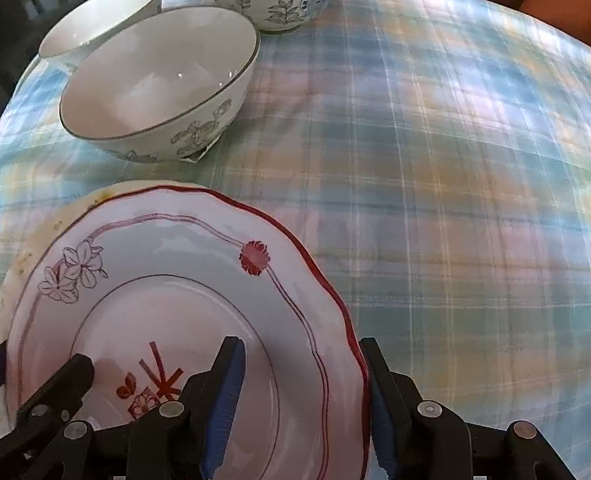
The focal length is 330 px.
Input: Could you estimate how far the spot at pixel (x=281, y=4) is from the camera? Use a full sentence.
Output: The spot at pixel (x=281, y=4) has a depth from the camera of 0.208 meters.
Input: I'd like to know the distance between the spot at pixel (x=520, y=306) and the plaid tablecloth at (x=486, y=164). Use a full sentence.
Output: The estimated distance from the plaid tablecloth at (x=486, y=164) to the spot at pixel (x=520, y=306) is 0.104 meters.
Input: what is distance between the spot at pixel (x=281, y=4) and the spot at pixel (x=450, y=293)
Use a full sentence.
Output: The actual distance between the spot at pixel (x=281, y=4) and the spot at pixel (x=450, y=293) is close to 0.239 meters.
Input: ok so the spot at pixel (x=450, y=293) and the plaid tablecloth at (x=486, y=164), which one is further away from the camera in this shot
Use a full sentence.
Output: Checking the spot at pixel (x=450, y=293) against the plaid tablecloth at (x=486, y=164), the farther from the camera turns out to be the plaid tablecloth at (x=486, y=164).
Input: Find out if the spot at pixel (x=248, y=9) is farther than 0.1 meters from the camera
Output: Yes.
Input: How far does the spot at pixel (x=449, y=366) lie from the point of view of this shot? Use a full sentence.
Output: From the viewpoint of this photo, the spot at pixel (x=449, y=366) is 0.158 meters away.
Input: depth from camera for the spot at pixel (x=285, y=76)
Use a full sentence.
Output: The distance between the lens and the spot at pixel (x=285, y=76) is 0.240 meters.
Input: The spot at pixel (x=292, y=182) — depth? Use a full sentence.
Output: Measured from the camera, the spot at pixel (x=292, y=182) is 0.202 meters away.
